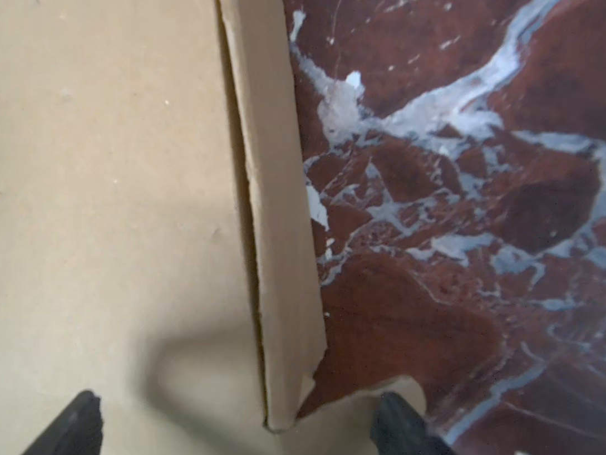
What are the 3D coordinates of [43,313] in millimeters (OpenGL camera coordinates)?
(-90, -28, -118)

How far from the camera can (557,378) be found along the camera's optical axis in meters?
0.130

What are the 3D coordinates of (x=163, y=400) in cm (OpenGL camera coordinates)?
(-4.1, -4.7, -10.9)

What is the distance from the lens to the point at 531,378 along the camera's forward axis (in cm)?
13.1

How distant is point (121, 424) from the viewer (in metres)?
0.115

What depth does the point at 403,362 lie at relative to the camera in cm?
14.0

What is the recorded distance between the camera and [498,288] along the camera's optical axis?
130mm

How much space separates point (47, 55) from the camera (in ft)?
0.345

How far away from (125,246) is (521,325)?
121mm

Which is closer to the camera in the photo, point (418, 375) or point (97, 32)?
point (97, 32)

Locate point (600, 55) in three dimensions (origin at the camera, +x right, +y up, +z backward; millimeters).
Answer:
(80, 45, -118)

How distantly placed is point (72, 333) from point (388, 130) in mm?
123

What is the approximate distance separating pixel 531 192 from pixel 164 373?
0.390 ft

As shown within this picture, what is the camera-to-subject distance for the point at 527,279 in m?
0.128

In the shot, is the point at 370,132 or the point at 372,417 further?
the point at 370,132

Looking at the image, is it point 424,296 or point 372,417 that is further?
point 424,296

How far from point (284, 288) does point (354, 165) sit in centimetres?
5.3

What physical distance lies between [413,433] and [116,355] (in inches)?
3.29

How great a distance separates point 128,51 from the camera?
0.319 feet

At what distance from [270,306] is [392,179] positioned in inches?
2.45

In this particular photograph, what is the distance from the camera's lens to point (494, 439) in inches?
5.34
